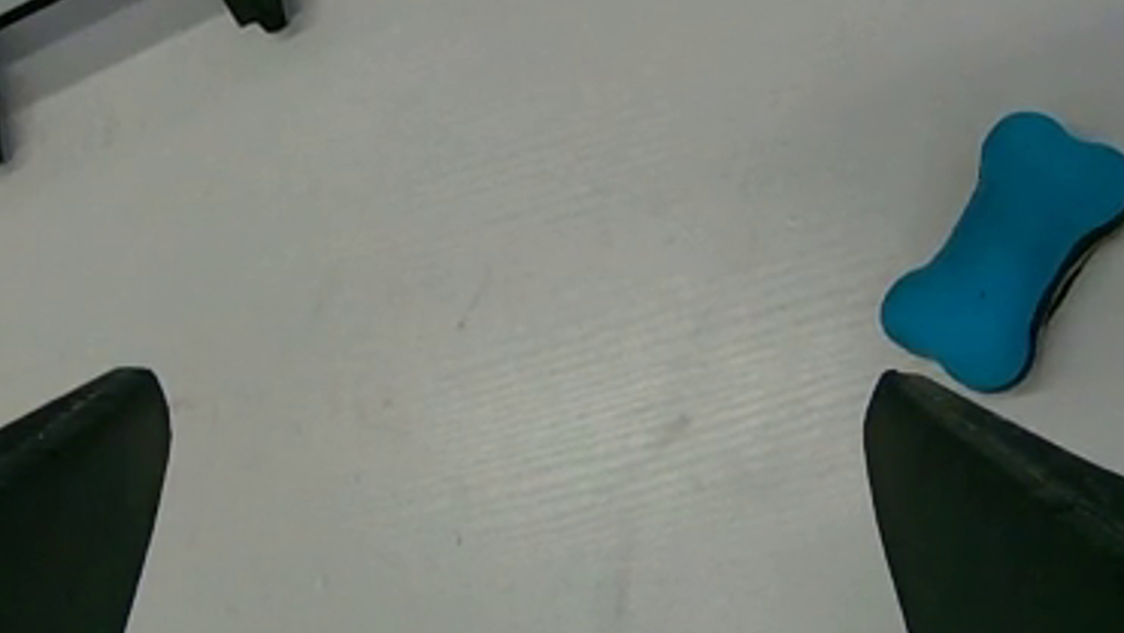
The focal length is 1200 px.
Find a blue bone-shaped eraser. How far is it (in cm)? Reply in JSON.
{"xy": [967, 310], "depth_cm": 30.4}
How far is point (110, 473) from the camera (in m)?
0.129
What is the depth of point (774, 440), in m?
0.342
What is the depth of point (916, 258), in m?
0.334
